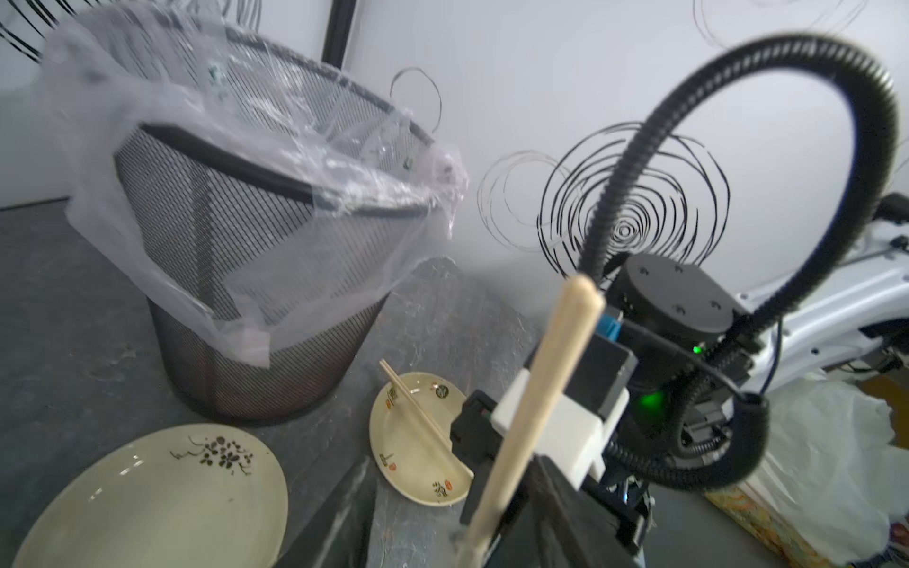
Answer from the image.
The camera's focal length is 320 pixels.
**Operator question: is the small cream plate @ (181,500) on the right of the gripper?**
no

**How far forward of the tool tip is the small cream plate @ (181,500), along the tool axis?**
9.3 centimeters

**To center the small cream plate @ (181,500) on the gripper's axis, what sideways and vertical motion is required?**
left: 21.8 centimeters, then down: 17.1 centimeters

